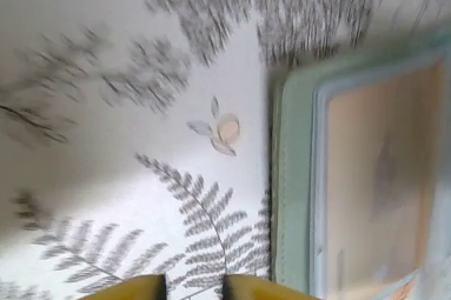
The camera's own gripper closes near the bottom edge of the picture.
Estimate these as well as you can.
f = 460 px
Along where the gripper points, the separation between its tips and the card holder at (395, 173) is 6.6 centimeters.
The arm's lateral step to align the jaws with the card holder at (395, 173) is 7.0 centimeters to the right.
